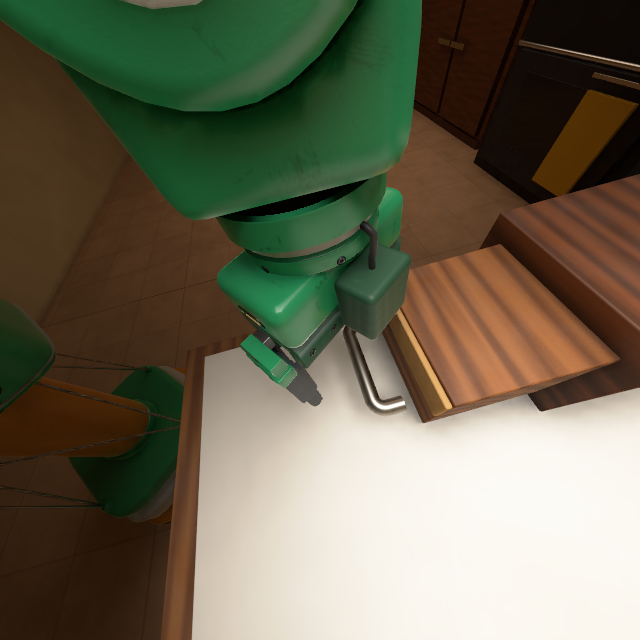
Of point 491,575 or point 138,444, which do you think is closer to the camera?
point 491,575

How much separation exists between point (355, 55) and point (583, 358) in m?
0.251

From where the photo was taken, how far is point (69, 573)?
83.6cm

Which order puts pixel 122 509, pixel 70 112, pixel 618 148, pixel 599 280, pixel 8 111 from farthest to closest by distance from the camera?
pixel 70 112 → pixel 8 111 → pixel 618 148 → pixel 122 509 → pixel 599 280

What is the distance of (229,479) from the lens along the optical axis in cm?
26.1

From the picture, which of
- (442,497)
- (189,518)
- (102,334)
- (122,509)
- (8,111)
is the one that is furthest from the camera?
(8,111)

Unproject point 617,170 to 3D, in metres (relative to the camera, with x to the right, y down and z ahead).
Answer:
(1.424, -0.716, 1.076)

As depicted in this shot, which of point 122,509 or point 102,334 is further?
point 102,334

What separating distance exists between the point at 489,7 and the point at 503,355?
2685 mm

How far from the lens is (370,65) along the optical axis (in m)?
0.041

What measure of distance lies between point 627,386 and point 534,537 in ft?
0.511

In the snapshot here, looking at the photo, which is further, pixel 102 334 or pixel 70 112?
pixel 70 112

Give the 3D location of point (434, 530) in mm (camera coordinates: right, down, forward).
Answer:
(110, 202, 216)

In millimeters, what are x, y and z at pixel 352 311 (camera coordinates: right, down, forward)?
(15, -4, 106)

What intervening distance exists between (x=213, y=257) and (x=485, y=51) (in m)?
2.453

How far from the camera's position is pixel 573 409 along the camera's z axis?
25.0 cm

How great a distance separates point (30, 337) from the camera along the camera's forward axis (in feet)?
1.304

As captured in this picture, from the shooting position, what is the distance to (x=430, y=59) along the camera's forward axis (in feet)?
6.892

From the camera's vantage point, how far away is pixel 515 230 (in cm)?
22.3

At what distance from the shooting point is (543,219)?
0.220 meters

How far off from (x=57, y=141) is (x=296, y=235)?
3.540 m

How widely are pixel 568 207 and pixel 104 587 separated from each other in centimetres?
158.5

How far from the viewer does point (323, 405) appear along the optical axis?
289mm
